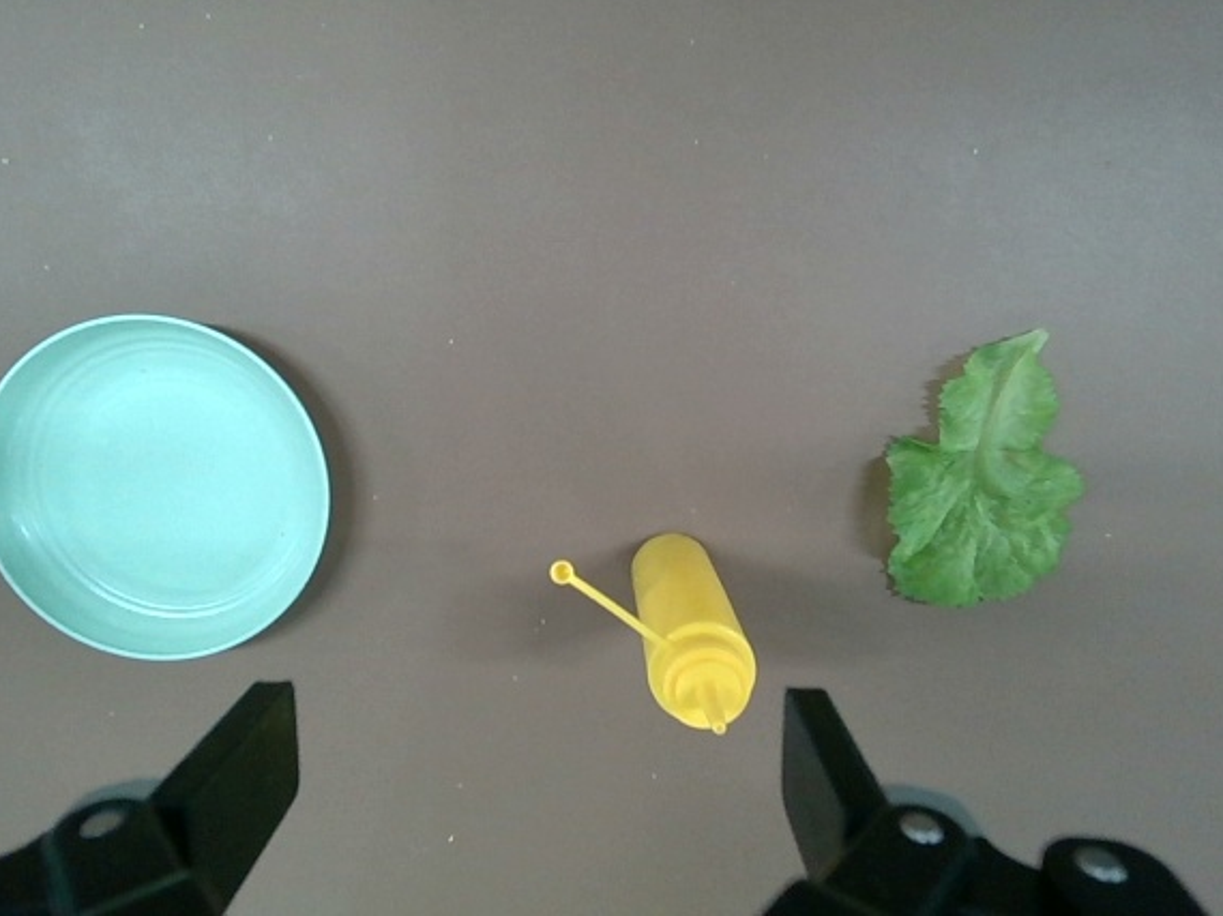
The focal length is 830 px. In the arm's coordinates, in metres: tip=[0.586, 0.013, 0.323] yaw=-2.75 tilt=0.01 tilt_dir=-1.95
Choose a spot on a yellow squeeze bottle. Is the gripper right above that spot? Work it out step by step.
Yellow squeeze bottle: at (687, 638)
Spot straight below the gripper: (572, 448)
Error right in the image ≈ 0.050 m
Error up in the image ≈ -0.062 m
Image right, in the arm's axes = (cos(yaw), sin(yaw)) = (cos(-2.75), sin(-2.75)) = (-0.924, -0.382)
Image up, in the arm's axes = (-sin(yaw), cos(yaw)) = (0.382, -0.924)
Move = error right · image right + error up · image up = 0.050 · (-0.924, -0.382) + (-0.062) · (0.382, -0.924) = (-0.070, 0.038) m
New position = tip + move = (0.586, 0.013) + (-0.070, 0.038) = (0.516, 0.051) m
Distance to move = √((-0.070)² + 0.038²) = 0.080 m
Lined up (within 0.02 m)? 0.080 ≥ 0.02, so no
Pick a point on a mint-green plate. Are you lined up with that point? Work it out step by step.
Mint-green plate: at (151, 490)
Spot straight below the gripper: (572, 448)
Error right in the image ≈ -0.246 m
Error up in the image ≈ -0.020 m
Image right, in the arm's axes = (cos(yaw), sin(yaw)) = (cos(-2.75), sin(-2.75)) = (-0.924, -0.382)
Image up, in the arm's axes = (-sin(yaw), cos(yaw)) = (0.382, -0.924)
Move = error right · image right + error up · image up = -0.246 · (-0.924, -0.382) + (-0.020) · (0.382, -0.924) = (0.220, 0.112) m
New position = tip + move = (0.586, 0.013) + (0.220, 0.112) = (0.806, 0.125) m
Distance to move = √(0.220² + 0.112²) = 0.247 m
Lined up (within 0.02 m)? 0.247 ≥ 0.02, so no
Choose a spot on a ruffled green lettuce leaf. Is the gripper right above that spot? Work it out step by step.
Ruffled green lettuce leaf: at (985, 475)
Spot straight below the gripper: (572, 448)
Error right in the image ≈ 0.238 m
Error up in the image ≈ -0.017 m
Image right, in the arm's axes = (cos(yaw), sin(yaw)) = (cos(-2.75), sin(-2.75)) = (-0.924, -0.382)
Image up, in the arm's axes = (-sin(yaw), cos(yaw)) = (0.382, -0.924)
Move = error right · image right + error up · image up = 0.238 · (-0.924, -0.382) + (-0.017) · (0.382, -0.924) = (-0.226, -0.075) m
New position = tip + move = (0.586, 0.013) + (-0.226, -0.075) = (0.360, -0.062) m
Distance to move = √((-0.226)² + (-0.075)²) = 0.238 m
Lined up (within 0.02 m)? 0.238 ≥ 0.02, so no
